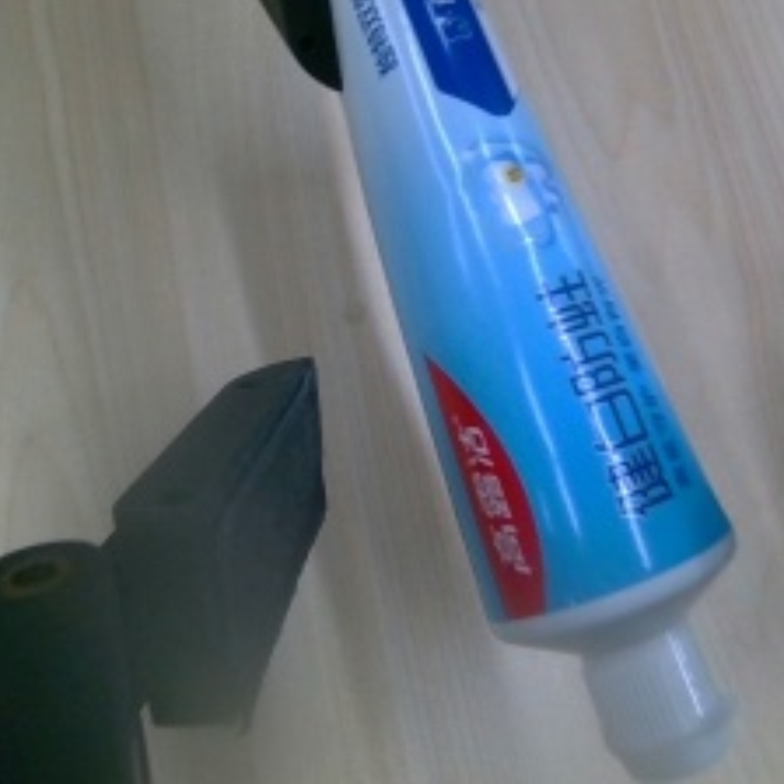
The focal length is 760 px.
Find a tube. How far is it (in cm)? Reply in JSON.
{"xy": [547, 379], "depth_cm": 9.3}
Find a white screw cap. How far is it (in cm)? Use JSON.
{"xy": [670, 701], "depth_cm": 9.2}
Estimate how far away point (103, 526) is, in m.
0.17
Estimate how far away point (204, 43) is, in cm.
21.5
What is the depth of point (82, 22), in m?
0.21
